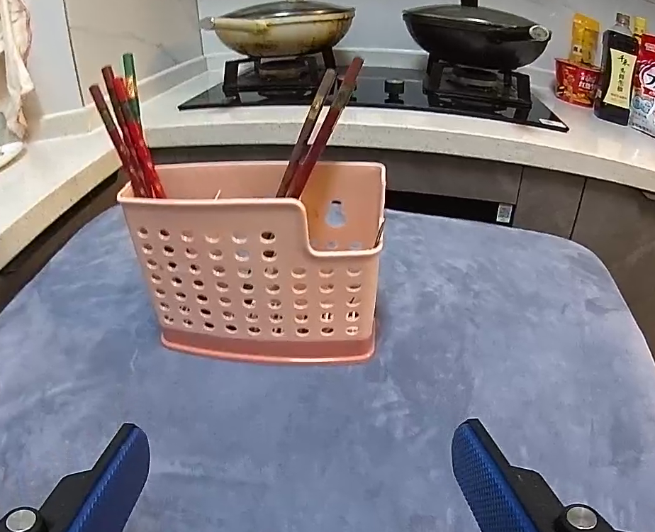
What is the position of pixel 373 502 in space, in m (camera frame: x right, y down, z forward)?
(0.031, 0.149, 0.251)

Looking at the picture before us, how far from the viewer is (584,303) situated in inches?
16.03

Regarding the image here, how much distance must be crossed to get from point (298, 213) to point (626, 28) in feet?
3.226

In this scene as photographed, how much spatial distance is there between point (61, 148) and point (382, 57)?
2.803 ft

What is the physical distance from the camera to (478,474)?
0.097m

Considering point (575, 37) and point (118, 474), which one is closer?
point (118, 474)

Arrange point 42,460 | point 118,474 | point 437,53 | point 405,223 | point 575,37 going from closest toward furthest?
1. point 118,474
2. point 42,460
3. point 405,223
4. point 437,53
5. point 575,37

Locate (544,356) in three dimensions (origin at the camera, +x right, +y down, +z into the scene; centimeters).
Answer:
(19.3, 7.5, 35.1)

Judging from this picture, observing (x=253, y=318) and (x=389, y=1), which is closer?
(x=253, y=318)

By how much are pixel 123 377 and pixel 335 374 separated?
0.585 feet

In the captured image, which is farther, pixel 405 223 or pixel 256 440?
pixel 405 223

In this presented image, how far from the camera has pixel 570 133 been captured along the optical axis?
0.704 m

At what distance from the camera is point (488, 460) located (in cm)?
9.4

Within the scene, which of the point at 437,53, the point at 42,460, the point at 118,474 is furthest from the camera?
the point at 437,53

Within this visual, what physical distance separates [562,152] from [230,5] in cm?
99.9

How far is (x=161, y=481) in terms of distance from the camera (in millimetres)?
257

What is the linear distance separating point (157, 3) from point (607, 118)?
1.121 meters

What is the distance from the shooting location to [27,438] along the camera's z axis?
0.895 ft

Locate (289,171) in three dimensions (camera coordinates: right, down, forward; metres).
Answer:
(-0.027, -0.069, 0.315)

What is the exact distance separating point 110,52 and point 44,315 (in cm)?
67.1

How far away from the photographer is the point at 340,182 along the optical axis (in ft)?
1.057

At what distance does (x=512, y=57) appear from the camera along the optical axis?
0.743m

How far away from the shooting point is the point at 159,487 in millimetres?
253
